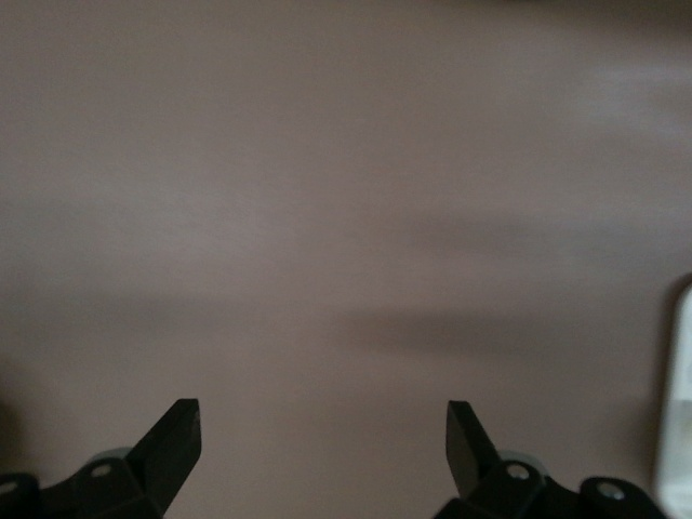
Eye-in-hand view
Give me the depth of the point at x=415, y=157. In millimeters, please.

Depth: 355 millimeters.

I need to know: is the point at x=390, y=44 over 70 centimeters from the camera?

No

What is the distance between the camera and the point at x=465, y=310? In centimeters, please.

Approximately 36.6 centimeters.

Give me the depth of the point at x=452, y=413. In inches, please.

The depth is 5.5 inches.

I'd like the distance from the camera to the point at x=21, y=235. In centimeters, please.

Looks like 36.7 centimeters.

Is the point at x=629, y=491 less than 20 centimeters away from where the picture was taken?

Yes

